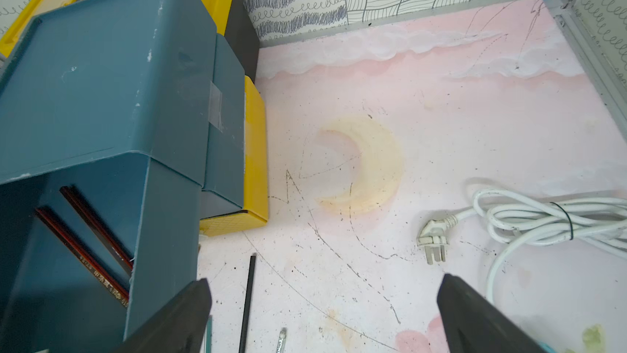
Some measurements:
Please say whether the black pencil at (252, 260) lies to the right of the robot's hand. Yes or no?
no

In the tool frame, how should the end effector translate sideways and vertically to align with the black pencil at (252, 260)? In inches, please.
left: 3.8 inches, then down: 7.4 inches

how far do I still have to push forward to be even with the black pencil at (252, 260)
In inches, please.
7.0 inches

